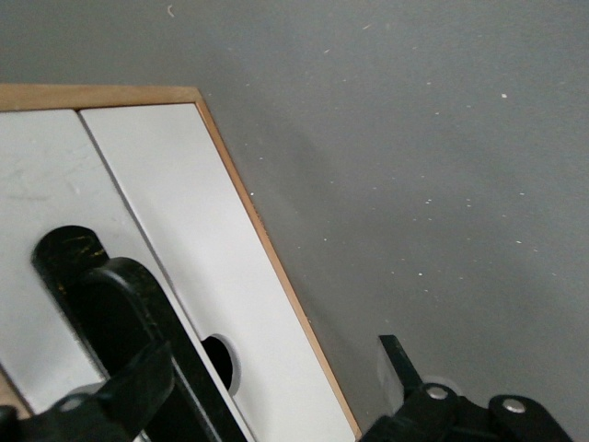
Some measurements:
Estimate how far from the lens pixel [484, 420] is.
Roughly 9.9 centimeters
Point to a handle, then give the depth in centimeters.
[110, 304], 14.5 centimeters
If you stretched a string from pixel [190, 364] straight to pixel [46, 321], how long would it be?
Roughly 5.8 centimeters
